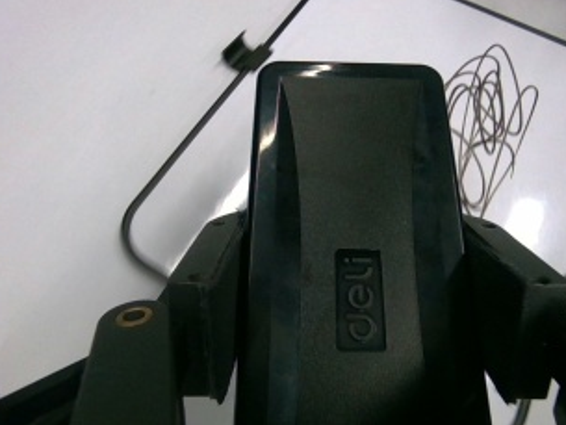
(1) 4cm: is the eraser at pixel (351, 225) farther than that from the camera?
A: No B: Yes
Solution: B
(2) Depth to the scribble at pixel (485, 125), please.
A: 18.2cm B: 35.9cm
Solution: A
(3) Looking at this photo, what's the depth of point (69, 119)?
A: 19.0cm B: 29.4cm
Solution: A
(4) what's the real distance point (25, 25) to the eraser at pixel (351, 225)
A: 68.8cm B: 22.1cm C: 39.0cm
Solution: B
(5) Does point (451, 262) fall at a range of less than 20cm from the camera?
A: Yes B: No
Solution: A
